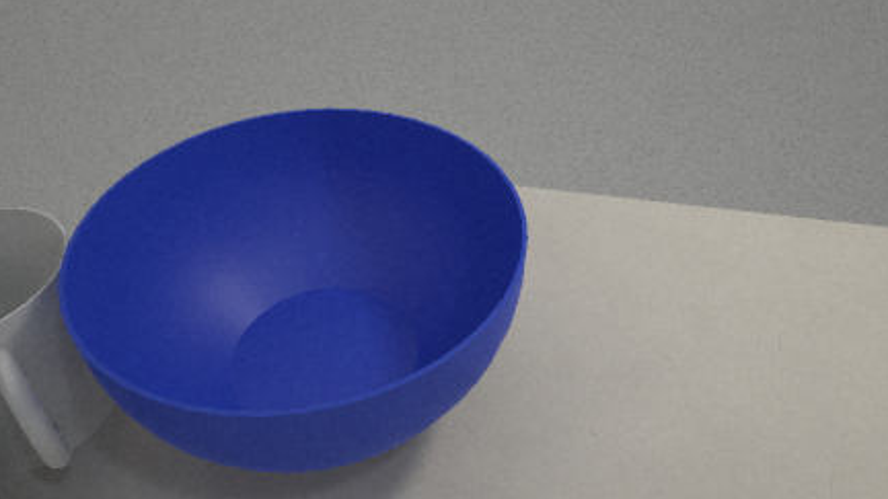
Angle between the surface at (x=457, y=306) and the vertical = 45°
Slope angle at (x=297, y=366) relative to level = 0°
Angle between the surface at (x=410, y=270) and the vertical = 49°
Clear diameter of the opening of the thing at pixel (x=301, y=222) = 20.6 centimetres
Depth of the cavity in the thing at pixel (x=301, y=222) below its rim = 9.5 centimetres
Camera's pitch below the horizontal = 42°
